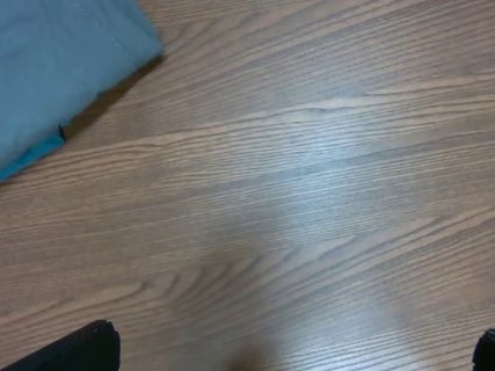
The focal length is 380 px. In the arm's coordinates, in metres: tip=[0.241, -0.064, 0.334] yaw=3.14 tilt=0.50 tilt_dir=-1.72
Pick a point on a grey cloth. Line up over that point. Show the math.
Grey cloth: pixel (26, 56)
Spot straight below the gripper: (275, 248)
Offset right in the picture ~ -0.238 m
Offset up in the picture ~ 0.185 m
Picture right, in the arm's axes = (cos(yaw), sin(yaw)) = (cos(3.14), sin(3.14)) = (-1.000, 0.002)
Picture up, in the arm's axes = (-sin(yaw), cos(yaw)) = (-0.002, -1.000)
Move = offset right * picture right + offset up * picture up = -0.238 * (-1.000, 0.002) + 0.185 * (-0.002, -1.000) = (0.238, -0.185) m
New position = tip + move = (0.241, -0.064) + (0.238, -0.185) = (0.479, -0.249) m
Distance to move = sqrt(0.238**2 + (-0.185)**2) = 0.301 m
Already lined up (within 0.02 m)? 0.301 >= 0.02, so no
